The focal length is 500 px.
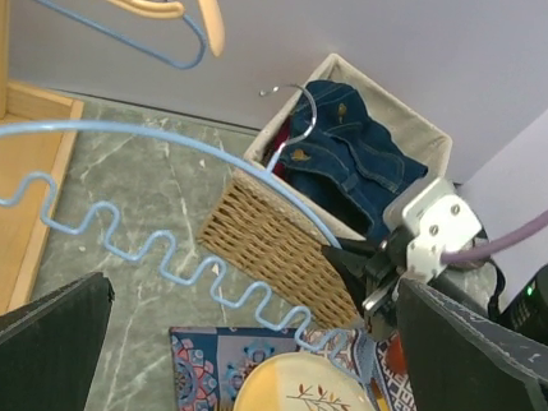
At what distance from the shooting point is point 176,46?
0.76m

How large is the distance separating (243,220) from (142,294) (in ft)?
0.52

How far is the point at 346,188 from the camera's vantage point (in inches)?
22.94

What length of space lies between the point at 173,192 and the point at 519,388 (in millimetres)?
695

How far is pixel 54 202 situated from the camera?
582 mm

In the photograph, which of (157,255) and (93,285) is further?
(157,255)

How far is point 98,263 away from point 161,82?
0.33 meters

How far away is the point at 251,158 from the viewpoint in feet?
1.93

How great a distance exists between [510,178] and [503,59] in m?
0.27

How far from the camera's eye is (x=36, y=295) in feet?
1.83

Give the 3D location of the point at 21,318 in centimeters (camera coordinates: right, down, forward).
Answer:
(-5.3, 2.4, 10.4)

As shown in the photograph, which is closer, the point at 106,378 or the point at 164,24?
the point at 106,378

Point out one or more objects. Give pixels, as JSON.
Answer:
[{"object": "hanger", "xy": [173, 246]}]

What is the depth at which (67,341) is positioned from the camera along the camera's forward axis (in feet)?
0.39

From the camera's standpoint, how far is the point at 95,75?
0.78m

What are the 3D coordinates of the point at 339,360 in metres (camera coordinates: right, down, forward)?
(0.090, 0.216, 0.685)

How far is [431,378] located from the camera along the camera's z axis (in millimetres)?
116
